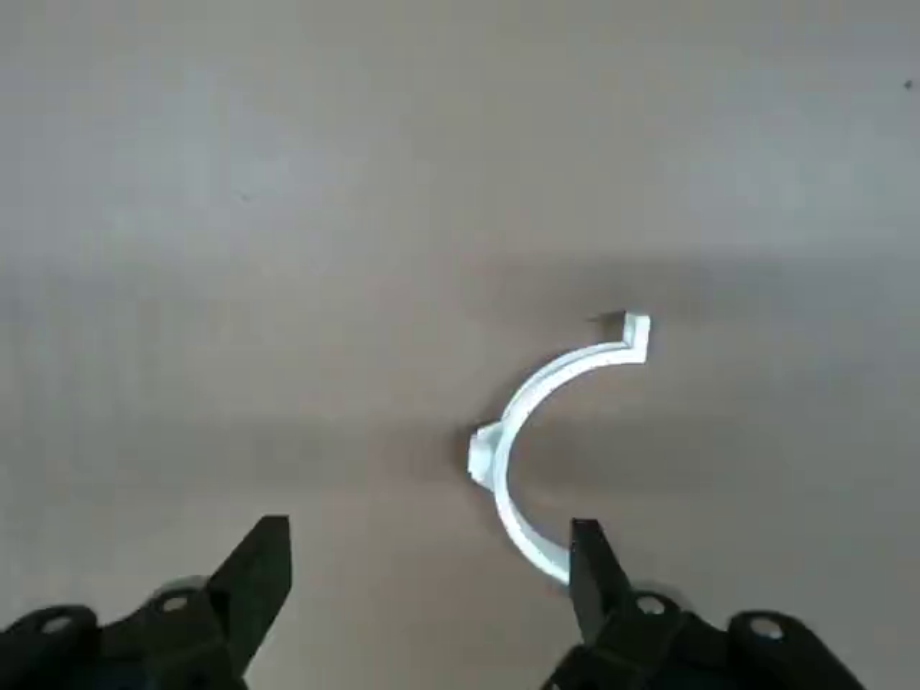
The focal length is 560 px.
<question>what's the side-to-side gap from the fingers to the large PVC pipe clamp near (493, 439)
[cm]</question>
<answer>2.1 cm to the right or so.</answer>
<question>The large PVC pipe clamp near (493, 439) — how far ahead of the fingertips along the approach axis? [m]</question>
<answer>About 0.111 m along the axis.</answer>
